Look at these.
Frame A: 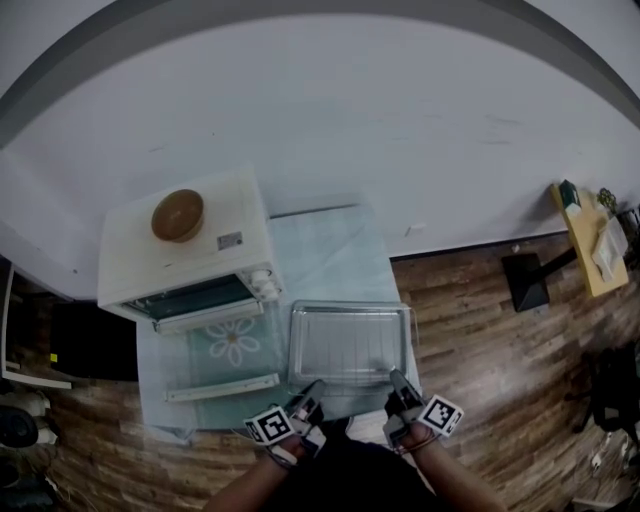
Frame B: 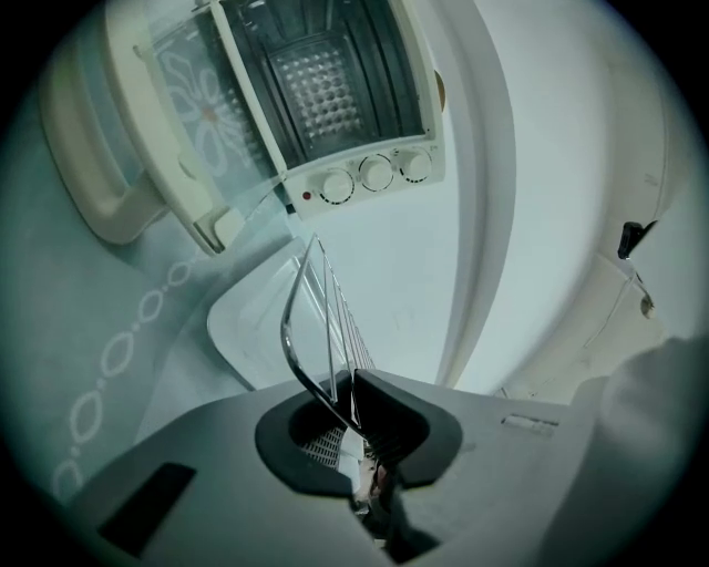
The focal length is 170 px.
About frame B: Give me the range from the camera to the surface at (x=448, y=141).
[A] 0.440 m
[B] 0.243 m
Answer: [A]
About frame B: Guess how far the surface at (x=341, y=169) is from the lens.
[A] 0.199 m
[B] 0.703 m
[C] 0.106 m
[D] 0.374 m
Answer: [A]
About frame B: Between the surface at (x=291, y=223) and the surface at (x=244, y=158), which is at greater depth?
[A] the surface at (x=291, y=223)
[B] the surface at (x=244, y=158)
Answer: [A]
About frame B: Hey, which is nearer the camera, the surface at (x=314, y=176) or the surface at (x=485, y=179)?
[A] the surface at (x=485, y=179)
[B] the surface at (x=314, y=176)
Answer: [B]
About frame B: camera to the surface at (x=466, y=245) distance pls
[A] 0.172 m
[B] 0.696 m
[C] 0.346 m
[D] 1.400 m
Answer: [B]
